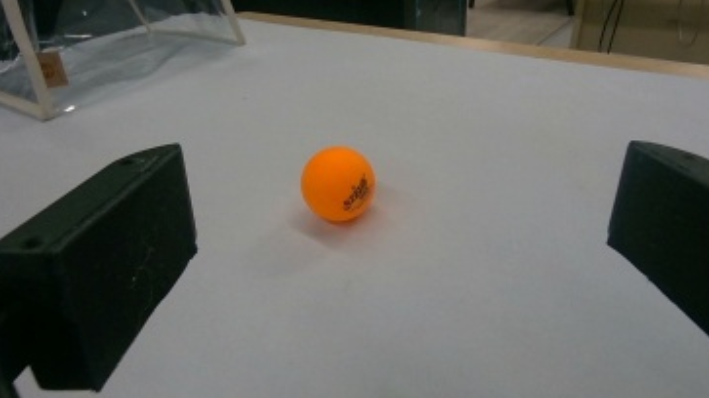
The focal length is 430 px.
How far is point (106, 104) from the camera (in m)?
0.411
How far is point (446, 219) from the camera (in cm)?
22.7
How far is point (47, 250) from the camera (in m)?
0.053
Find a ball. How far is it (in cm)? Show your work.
Position in the image: (336, 184)
Edges: (338, 147), (338, 223)
Apparent size = 223 - 147 = 76 px
Physical size ~ 4.0 cm
Depth = focal length * physical size / apparent size = 430 * 4.0 / 76 = 22.6 cm
